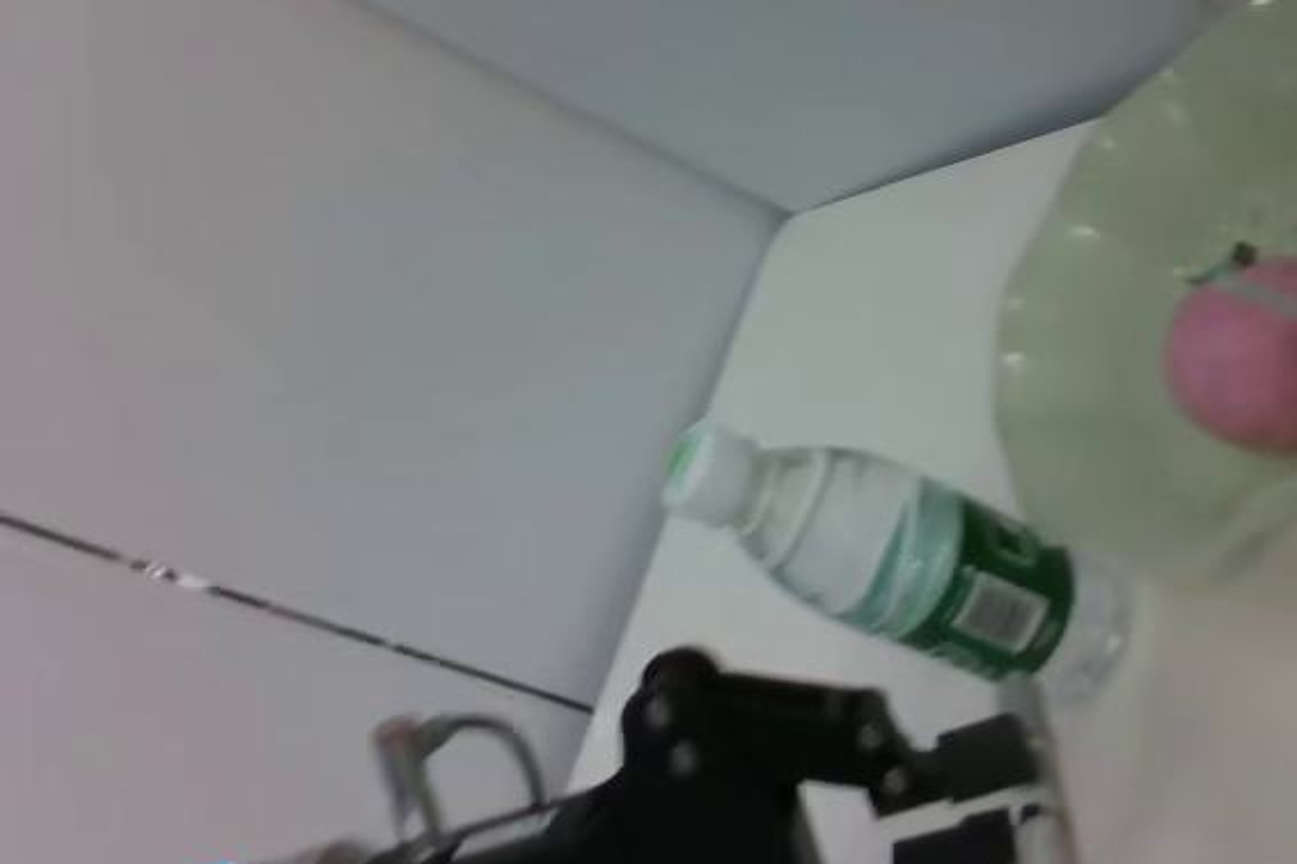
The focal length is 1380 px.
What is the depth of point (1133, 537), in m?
0.46
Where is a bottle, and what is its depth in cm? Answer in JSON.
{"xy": [878, 546], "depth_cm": 46.9}
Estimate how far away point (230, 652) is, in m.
0.81
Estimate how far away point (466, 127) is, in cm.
86.6
